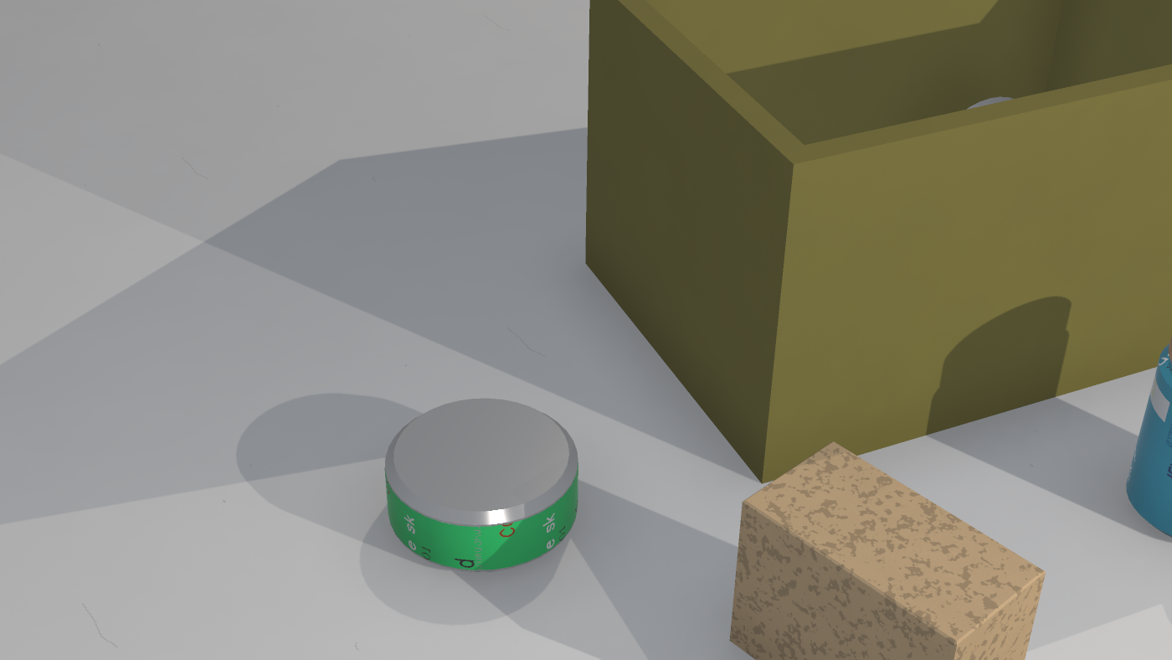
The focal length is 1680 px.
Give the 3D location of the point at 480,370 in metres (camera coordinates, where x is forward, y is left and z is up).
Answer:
(0.843, 0.053, -0.020)

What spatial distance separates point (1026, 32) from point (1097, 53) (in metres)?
0.042

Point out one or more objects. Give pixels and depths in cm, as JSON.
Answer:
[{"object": "box", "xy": [872, 573], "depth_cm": 61.8}]

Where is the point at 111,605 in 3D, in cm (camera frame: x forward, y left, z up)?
(70.7, 20.0, -11.6)

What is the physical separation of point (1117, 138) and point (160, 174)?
0.547 metres

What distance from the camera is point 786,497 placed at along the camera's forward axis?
2.135ft

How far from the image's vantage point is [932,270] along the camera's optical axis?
0.745 meters

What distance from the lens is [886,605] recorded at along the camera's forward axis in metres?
0.610

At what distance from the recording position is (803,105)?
910 millimetres

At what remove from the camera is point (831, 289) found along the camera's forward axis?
0.725 m

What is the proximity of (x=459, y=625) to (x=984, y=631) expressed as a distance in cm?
21.9

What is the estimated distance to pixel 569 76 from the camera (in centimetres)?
110.2

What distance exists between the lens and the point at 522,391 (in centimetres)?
83.0

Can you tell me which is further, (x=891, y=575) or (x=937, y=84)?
(x=937, y=84)

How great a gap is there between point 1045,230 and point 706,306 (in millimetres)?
157

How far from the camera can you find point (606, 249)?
889 millimetres

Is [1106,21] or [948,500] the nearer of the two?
[948,500]

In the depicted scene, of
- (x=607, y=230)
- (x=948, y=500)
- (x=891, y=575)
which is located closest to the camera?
(x=891, y=575)
